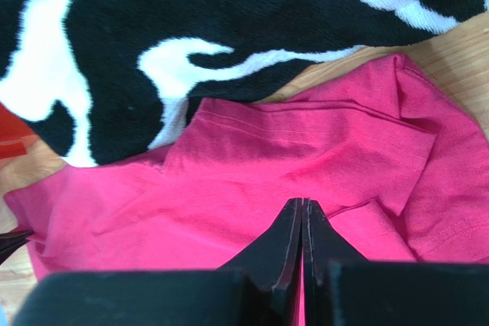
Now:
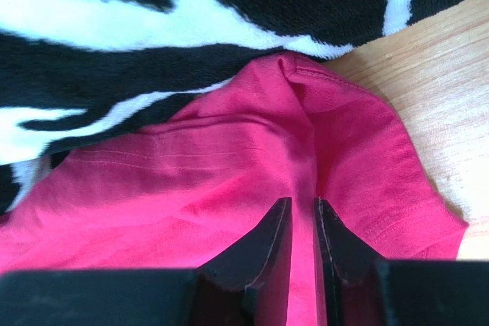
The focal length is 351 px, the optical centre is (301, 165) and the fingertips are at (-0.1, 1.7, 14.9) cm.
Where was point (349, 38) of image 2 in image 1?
[453, 6]
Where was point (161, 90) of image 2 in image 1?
[287, 49]
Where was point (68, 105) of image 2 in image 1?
[225, 41]
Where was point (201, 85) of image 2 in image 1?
[318, 49]
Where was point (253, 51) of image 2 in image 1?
[370, 12]
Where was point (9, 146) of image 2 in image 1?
[172, 79]
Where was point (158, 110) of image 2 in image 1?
[278, 71]
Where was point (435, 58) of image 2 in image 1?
out of view
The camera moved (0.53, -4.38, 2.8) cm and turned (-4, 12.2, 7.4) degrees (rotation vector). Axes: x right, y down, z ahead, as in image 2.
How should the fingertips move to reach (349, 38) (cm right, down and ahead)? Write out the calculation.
Same point in image 1: (453, 6)
Lens distortion: small
With the camera's turn undone = (453, 6) rotated by (4, -12.2, -7.4) degrees = (352, -27)
Shift in y = -27 − 38 = -65 px
Pixels from centre = -27 − 165 = -192 px
Depth = (focal length × move down − pixels from centre × move ahead) ÷ shift = (351 × (-4.38) − (-192) × 2.8) ÷ (-65) = (-1537.38 − (-537.6)) ÷ (-65) = -999.78 ÷ (-65) = 15.4 cm
Right of the camera = (x − centre x) × depth ÷ focal length = (349 − 301) × 15.4 ÷ 351 = 2.1 cm
Down from the camera = (y − centre y) × depth ÷ focal length = (38 − 165) × 15.4 ÷ 351 = -5.6 cm
Offset = (right, down, depth) − fingertips = (2.1, -5.6, 15.4) − (-0.1, 1.7, 14.9) = (2.2, -7.3, 0.5) cm
Between the fingers? no
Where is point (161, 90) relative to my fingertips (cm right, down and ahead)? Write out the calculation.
Same point in image 1: (287, 49)
Lens distortion: small
With the camera's turn undone = (287, 49) rotated by (4, -12.2, -7.4) degrees = (191, 24)
Shift in y = 24 − 90 = -66 px
Pixels from centre = 24 − 165 = -141 px
Depth = (focal length × move down − pixels from centre × move ahead) ÷ shift = (351 × (-4.38) − (-141) × 2.8) ÷ (-66) = (-1537.38 − (-394.8)) ÷ (-66) = -1142.58 ÷ (-66) = 17.3 cm
Right of the camera = (x − centre x) × depth ÷ focal length = (161 − 301) × 17.3 ÷ 351 = -6.9 cm
Down from the camera = (y − centre y) × depth ÷ focal length = (90 − 165) × 17.3 ÷ 351 = -3.7 cm
Offset = (right, down, depth) − fingertips = (-6.9, -3.7, 17.3) − (-0.1, 1.7, 14.9) = (-6.8, -5.4, 2.4) cm
Between the fingers? no
